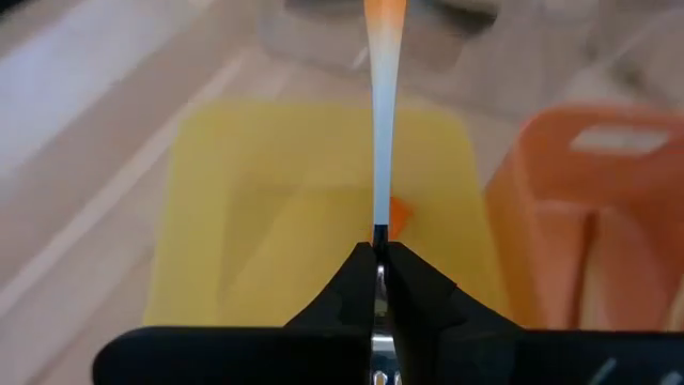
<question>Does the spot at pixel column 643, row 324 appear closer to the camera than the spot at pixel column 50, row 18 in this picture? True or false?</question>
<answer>True.</answer>
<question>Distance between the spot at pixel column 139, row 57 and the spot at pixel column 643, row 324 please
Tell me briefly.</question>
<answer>Estimated: 0.36 meters.</answer>
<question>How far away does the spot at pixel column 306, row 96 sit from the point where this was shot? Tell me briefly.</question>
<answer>Roughly 0.24 meters from the viewpoint.</answer>
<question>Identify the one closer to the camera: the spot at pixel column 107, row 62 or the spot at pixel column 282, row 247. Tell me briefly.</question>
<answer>I'd say the spot at pixel column 282, row 247.</answer>
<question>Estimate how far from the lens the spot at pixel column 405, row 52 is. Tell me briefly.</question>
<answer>Roughly 0.27 meters from the viewpoint.</answer>
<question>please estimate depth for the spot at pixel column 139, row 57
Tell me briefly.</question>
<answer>Around 0.24 meters.</answer>
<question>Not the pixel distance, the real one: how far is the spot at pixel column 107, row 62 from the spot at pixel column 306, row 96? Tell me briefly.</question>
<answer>The distance is about 0.14 meters.</answer>
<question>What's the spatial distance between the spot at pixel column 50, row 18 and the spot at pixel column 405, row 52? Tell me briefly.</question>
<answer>approx 0.26 meters</answer>
